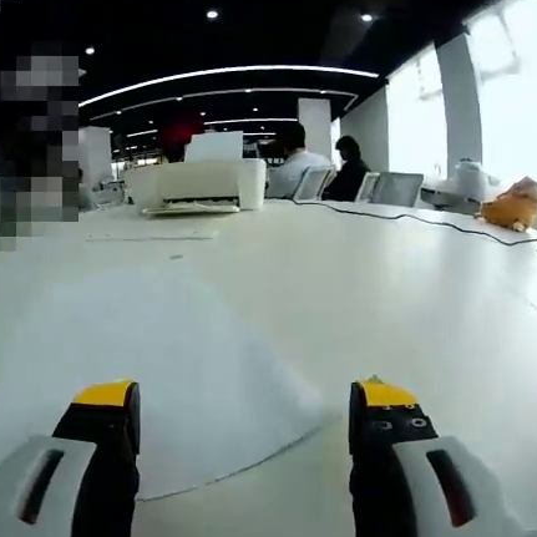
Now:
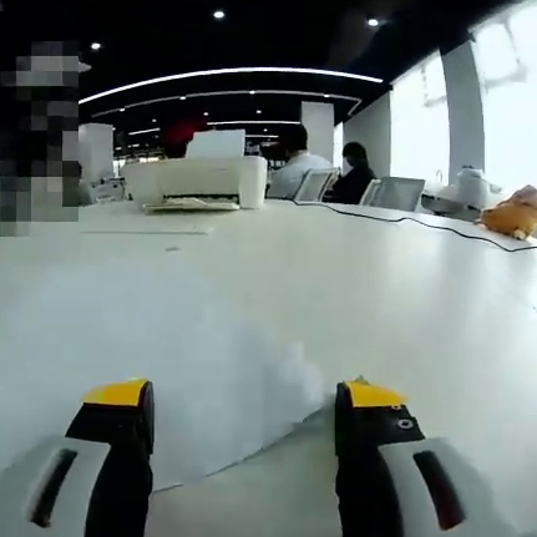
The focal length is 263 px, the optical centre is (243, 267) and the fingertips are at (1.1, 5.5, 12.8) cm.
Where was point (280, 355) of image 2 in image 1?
[279, 362]
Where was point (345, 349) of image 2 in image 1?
[343, 353]
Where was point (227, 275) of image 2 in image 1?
[229, 282]
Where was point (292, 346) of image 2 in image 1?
[290, 353]
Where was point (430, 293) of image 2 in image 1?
[429, 289]
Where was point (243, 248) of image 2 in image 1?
[244, 253]
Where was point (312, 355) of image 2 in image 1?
[309, 361]
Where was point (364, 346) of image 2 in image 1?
[362, 350]
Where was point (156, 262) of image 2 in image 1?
[158, 268]
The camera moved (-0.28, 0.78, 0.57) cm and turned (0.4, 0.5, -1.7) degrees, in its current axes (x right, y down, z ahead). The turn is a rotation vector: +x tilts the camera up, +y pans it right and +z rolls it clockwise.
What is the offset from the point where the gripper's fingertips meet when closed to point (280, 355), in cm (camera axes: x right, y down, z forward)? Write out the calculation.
Same point in image 1: (279, 362)
Lens distortion: small
Without the rotation = (279, 362) rotated by (-0.4, -0.5, 1.7) degrees = (274, 365)
Parallax in y = 365 − 355 = 10 px
Pixels from centre = 365 − 267 = 98 px
Depth = (focal length × move down − pixels from centre × move ahead) ÷ parallax = (263 × 0.78 − 98 × 0.57) ÷ 10 = (205.14 − 55.86) ÷ 10 = 149.28 ÷ 10 = 14.9 cm
Right of the camera ≈ 2.2 cm
Down from the camera ≈ 5.3 cm
From the fingertips = (right, down, depth) − fingertips = (2.2, 5.3, 14.9) − (1.1, 5.5, 12.8) = (1.1, -0.2, 2.1) cm
Between the fingers? no
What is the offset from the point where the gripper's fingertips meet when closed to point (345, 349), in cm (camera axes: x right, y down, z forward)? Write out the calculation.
Same point in image 1: (343, 353)
Lens distortion: too large to triangulate
Depth ≈ 15.2 cm
Right of the camera ≈ 6.4 cm
Down from the camera ≈ 5.2 cm
From the fingertips = (right, down, depth) − fingertips = (6.4, 5.2, 15.2) − (1.1, 5.5, 12.8) = (5.3, -0.3, 2.4) cm
Between the fingers? no
